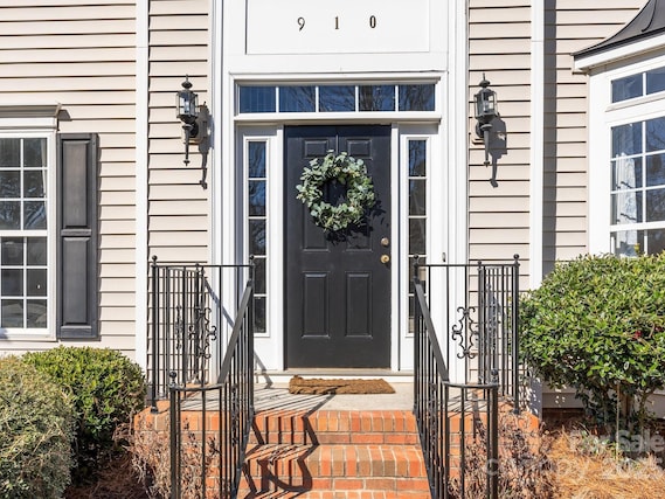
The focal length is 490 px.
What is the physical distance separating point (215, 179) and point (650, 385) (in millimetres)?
3276

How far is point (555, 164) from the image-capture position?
3.96 m

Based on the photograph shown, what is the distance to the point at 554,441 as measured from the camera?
3523mm

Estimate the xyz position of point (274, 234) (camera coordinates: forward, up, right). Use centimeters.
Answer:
(396, 12, -47)

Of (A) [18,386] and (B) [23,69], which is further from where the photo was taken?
(B) [23,69]

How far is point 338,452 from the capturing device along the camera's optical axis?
290 centimetres

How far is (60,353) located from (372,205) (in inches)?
98.9

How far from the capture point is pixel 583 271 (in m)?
3.30

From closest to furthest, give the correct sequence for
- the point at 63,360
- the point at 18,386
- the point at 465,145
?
1. the point at 18,386
2. the point at 63,360
3. the point at 465,145

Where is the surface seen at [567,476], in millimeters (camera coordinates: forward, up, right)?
(3030, -1371, 1419)

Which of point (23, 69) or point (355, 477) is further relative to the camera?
point (23, 69)

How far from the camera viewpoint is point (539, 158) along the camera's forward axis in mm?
3854

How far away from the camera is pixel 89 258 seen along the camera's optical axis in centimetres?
391

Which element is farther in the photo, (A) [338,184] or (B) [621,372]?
(A) [338,184]

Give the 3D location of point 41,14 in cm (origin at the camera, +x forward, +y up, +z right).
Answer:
(395, 192, -238)

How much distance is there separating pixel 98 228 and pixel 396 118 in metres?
2.55

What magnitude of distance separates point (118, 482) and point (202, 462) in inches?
41.7

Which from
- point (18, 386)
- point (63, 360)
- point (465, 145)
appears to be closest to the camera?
point (18, 386)

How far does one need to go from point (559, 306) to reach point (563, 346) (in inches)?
10.7

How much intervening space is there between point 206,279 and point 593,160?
317 centimetres

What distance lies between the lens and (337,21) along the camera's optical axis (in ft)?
12.8

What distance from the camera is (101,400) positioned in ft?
10.3

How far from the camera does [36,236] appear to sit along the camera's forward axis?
399cm
